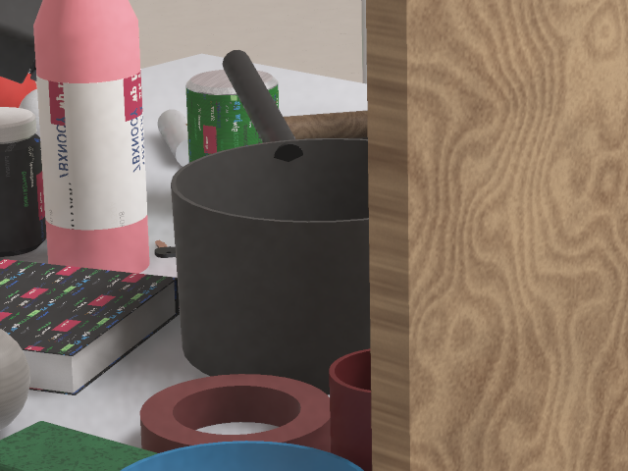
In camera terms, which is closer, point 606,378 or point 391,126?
point 391,126

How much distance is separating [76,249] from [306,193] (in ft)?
0.60

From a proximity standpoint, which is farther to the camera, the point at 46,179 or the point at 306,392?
the point at 46,179

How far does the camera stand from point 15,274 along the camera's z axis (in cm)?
147.1

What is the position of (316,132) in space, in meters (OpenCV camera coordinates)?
(0.002, -0.093, 1.888)

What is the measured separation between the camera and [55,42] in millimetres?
1489

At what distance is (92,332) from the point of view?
1.35m

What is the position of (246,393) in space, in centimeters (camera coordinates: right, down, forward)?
(-4.1, 9.7, 127.0)

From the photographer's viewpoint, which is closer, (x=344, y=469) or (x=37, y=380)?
(x=344, y=469)

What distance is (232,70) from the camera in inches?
62.41

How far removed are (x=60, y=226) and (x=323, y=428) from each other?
39.5 cm

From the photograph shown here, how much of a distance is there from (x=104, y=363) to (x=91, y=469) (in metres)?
0.23

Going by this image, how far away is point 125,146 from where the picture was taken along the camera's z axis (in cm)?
151.8

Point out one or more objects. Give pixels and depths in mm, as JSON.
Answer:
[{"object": "key", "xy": [164, 250], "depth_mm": 1595}]

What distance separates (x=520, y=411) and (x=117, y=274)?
625 millimetres

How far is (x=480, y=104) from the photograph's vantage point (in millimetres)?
823

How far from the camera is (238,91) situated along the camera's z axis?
1560 mm

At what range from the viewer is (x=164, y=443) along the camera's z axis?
1.20 m
